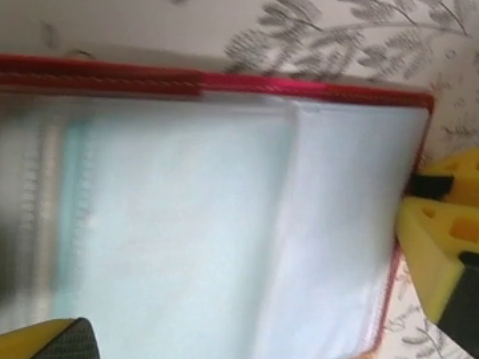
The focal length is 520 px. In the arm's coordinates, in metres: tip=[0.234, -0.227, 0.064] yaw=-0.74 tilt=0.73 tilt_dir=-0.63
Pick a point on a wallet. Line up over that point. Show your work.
Wallet: pixel (202, 213)
Spot straight below the gripper: (173, 243)
Gap right in the picture ≈ 0.009 m
Gap up in the picture ≈ 0.005 m
Picture right, in the arm's axes = (cos(yaw), sin(yaw)) = (cos(-0.74), sin(-0.74)) = (0.738, -0.674)
Picture up, in the arm's axes = (-sin(yaw), cos(yaw)) = (0.674, 0.738)
Move = gap right · picture right + gap up · picture up = 0.009 · (0.738, -0.674) + 0.005 · (0.674, 0.738) = (0.010, -0.002) m
New position = tip + move = (0.234, -0.227) + (0.010, -0.002) = (0.244, -0.229) m
Distance to move = √(0.010² + (-0.002)²) = 0.010 m
Lined up before moving (within 0.02 m)? 0.010 < 0.02, so yes
